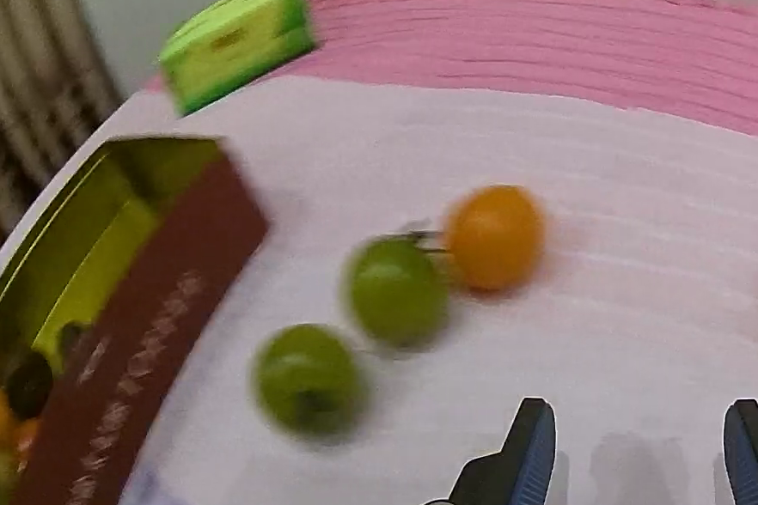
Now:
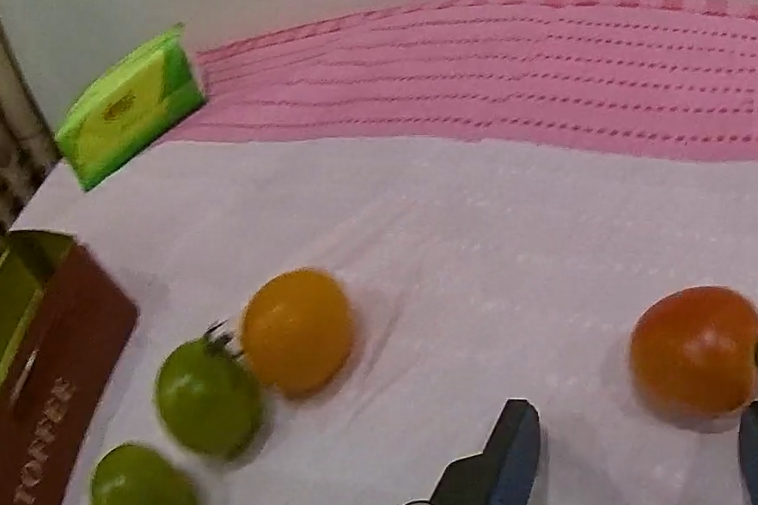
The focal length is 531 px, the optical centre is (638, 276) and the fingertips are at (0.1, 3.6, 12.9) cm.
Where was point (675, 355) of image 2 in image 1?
out of view
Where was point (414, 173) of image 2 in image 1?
[573, 127]
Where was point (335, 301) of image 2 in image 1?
[535, 214]
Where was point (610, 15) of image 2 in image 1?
[727, 20]
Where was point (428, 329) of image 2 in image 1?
[607, 248]
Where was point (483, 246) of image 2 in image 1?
[649, 189]
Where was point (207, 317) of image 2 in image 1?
[377, 224]
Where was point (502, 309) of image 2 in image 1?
[673, 239]
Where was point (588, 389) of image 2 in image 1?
[748, 306]
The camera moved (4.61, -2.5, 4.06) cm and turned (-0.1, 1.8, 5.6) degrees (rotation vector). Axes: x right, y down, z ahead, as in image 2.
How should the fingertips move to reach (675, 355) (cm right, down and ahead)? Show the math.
In image 1: out of view, so can't triangulate
Depth by eye: about 11.9 cm
Right of the camera = (x - centre x) * depth / focal length = (675 - 638) * 11.9 / 531 = 0.8 cm
Down from the camera = (y - centre y) * depth / focal length = (355 - 276) * 11.9 / 531 = 1.8 cm
From the fingertips = (right, down, depth) - fingertips = (0.8, 1.8, 11.9) - (0.1, 3.6, 12.9) = (0.7, -1.8, -1.0) cm
Is that point where the fingertips would close? no
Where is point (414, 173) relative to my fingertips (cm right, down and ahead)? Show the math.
In image 1: (573, 127)
Lens distortion: too large to triangulate
Depth by eye: about 20.1 cm
Right of the camera: about -9.2 cm
Down from the camera: about -4.2 cm
From the fingertips = (right, down, depth) - fingertips = (-9.2, -4.2, 20.1) - (0.1, 3.6, 12.9) = (-9.3, -7.8, 7.2) cm
Is that point where the fingertips would close? no
